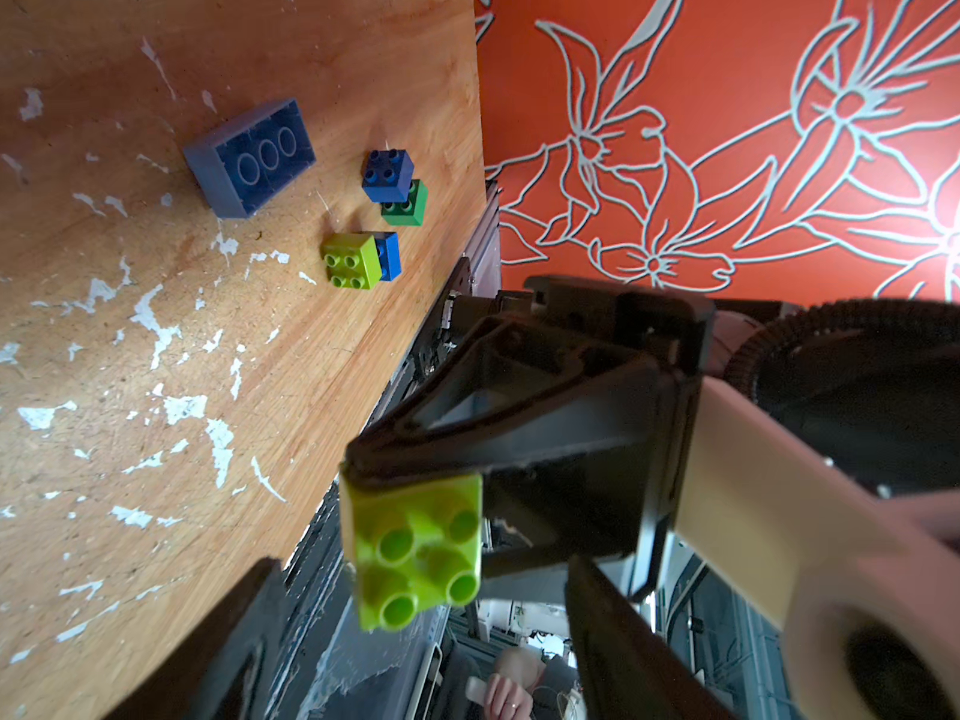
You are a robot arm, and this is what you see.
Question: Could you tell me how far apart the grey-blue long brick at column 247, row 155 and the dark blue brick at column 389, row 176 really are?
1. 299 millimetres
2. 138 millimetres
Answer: 2

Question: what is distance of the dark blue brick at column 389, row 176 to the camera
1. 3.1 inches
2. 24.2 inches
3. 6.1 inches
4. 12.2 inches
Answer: 4

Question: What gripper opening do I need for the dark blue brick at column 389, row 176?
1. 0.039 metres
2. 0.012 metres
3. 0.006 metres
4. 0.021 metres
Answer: 1

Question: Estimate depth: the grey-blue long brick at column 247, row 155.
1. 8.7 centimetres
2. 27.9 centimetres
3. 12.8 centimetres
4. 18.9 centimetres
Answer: 4

